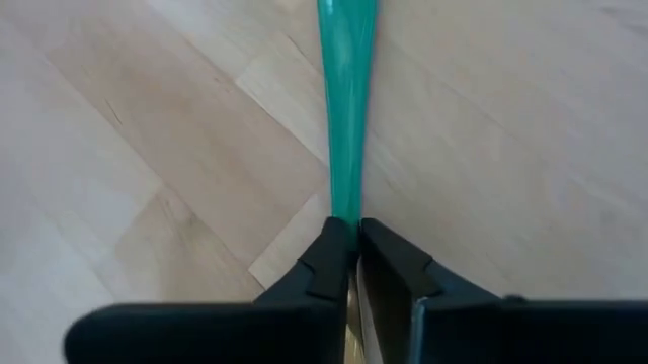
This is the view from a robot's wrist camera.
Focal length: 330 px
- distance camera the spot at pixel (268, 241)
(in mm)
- 101 millimeters
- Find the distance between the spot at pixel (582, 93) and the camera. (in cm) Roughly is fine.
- 9 centimeters
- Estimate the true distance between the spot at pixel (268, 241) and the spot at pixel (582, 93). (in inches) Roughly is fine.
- 4 inches
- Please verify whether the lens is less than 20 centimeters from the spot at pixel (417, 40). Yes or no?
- Yes
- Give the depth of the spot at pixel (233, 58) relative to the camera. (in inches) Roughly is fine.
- 4 inches
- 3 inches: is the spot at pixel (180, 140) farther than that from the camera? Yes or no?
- Yes
